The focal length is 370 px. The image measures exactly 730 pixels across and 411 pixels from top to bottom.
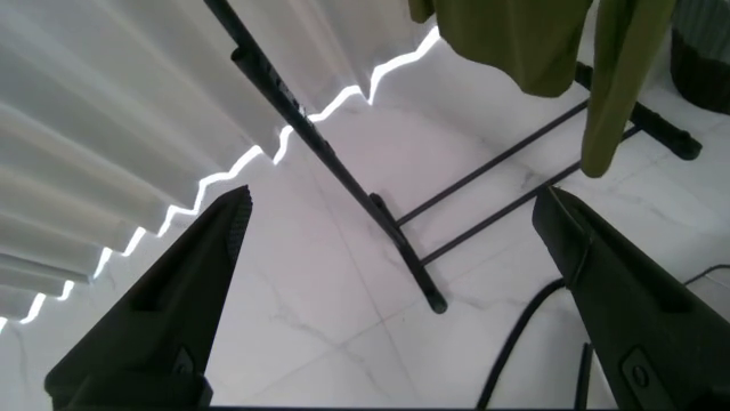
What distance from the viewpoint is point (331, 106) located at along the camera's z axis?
1.391 metres

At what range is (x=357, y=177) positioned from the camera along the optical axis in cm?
122.7

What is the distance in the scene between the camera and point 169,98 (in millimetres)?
1126

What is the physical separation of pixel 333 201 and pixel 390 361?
0.525 metres

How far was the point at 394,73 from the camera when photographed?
4.476 ft

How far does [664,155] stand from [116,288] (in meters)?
1.818

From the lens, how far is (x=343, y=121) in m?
1.355

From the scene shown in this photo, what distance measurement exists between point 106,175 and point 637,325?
1.421 m

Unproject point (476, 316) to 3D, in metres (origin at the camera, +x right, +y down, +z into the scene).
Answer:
(0.289, 0.280, 0.930)

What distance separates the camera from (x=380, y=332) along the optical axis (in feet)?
3.270

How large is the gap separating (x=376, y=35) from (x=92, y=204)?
112.0 cm

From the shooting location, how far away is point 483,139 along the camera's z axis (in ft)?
3.694

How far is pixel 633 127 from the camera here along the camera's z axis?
0.967 m

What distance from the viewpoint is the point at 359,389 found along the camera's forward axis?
0.954 metres

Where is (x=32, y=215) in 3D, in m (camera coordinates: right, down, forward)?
(-1.051, 0.030, 1.165)

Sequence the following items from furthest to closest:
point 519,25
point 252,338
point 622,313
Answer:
point 252,338 → point 519,25 → point 622,313

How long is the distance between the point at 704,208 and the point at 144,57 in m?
1.455

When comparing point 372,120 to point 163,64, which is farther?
point 372,120

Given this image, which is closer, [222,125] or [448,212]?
[448,212]

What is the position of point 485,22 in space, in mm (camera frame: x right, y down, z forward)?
(206, -306, 611)

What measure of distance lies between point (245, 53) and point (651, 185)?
0.982 metres

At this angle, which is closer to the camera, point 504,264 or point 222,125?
point 504,264

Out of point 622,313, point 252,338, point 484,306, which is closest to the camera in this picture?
point 622,313
